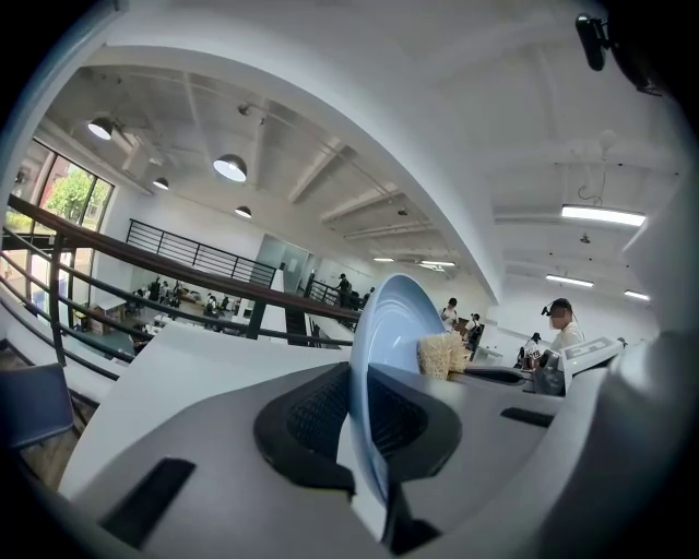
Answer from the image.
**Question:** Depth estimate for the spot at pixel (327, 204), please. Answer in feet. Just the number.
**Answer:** 17.7

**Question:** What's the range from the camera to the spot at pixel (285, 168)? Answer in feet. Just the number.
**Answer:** 12.5

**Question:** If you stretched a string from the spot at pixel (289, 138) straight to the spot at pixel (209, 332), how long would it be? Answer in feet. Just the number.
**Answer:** 12.9

